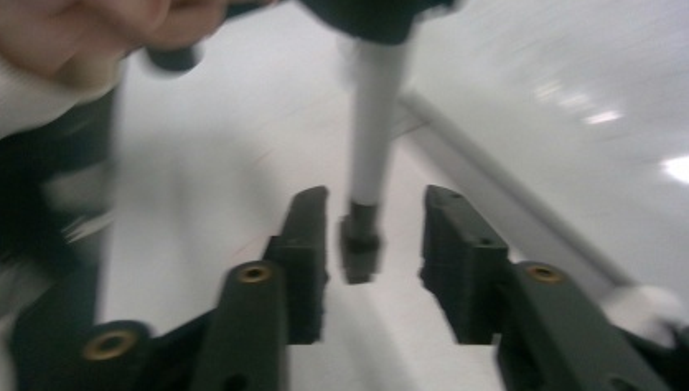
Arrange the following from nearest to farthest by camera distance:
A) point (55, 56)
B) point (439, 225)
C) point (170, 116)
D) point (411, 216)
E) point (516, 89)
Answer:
point (439, 225) < point (55, 56) < point (516, 89) < point (411, 216) < point (170, 116)

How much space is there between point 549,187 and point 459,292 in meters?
0.109

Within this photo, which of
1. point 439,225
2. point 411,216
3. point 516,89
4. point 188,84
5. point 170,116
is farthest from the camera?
point 188,84

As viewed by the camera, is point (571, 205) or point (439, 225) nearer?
point (439, 225)

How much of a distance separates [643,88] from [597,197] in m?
0.046

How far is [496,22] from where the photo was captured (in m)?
0.197

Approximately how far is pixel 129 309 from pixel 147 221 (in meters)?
0.066

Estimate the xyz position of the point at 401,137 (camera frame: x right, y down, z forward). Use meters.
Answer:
(0.041, -0.041, 0.256)

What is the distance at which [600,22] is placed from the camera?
6.23 inches

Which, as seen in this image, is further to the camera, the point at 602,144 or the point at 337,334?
the point at 337,334

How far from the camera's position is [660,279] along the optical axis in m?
0.126

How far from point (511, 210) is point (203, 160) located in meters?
0.223

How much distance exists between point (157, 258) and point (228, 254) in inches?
1.97

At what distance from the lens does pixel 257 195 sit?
0.808 ft

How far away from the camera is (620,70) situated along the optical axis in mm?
149

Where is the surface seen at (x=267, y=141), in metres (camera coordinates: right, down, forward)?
(-0.061, -0.043, 0.284)

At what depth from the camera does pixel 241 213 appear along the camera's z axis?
0.238 m

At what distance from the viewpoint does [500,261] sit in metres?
0.073

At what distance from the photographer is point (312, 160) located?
0.258 m

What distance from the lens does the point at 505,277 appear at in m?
0.073

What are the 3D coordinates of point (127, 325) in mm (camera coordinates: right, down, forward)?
(-37, 22, 60)

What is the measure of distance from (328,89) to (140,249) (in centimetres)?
19.4

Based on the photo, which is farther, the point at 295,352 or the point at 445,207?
the point at 295,352
